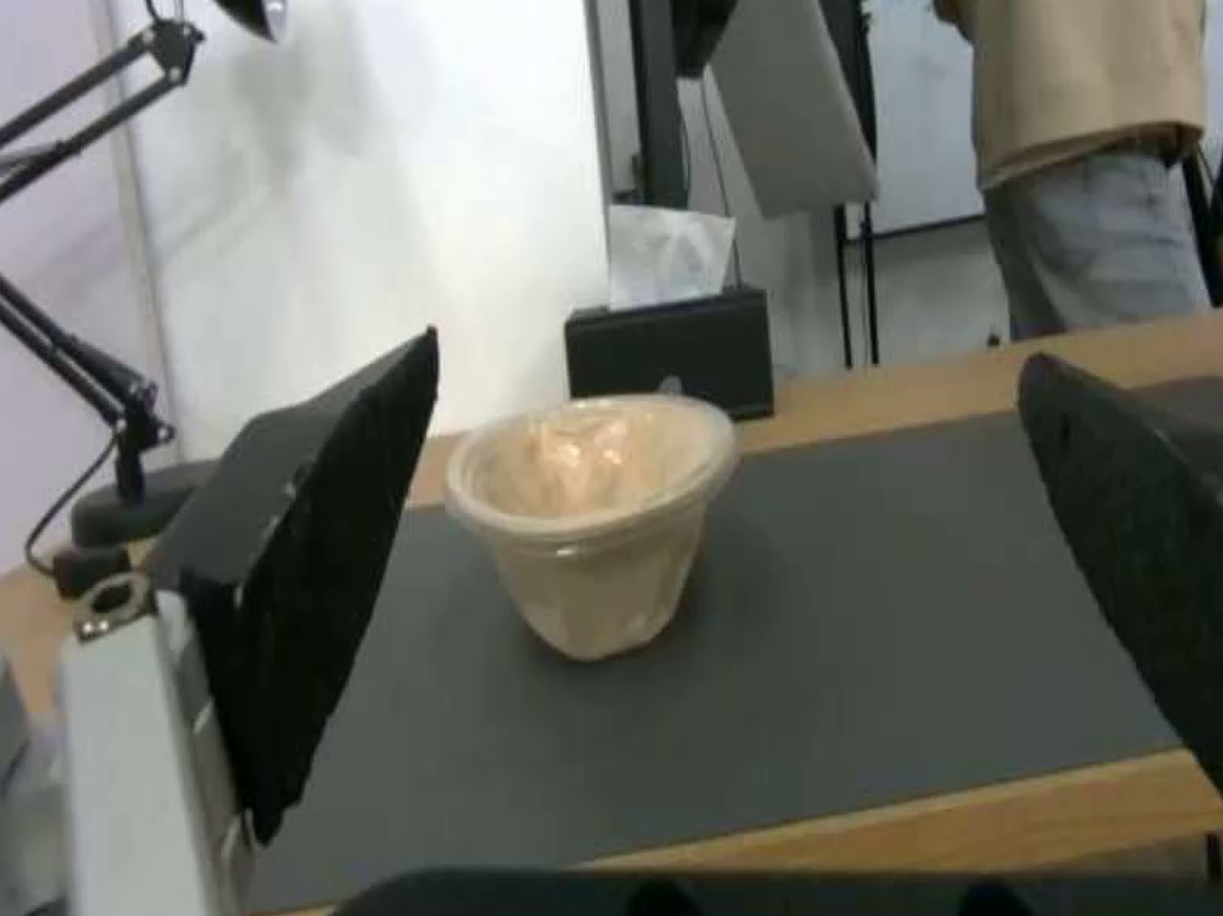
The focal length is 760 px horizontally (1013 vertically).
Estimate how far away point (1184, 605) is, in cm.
9.2
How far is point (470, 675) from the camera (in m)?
0.376
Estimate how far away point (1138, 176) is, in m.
1.192
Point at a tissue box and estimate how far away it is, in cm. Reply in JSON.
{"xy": [702, 347], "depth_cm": 73.8}
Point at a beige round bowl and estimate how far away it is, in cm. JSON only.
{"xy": [568, 534], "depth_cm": 30.8}
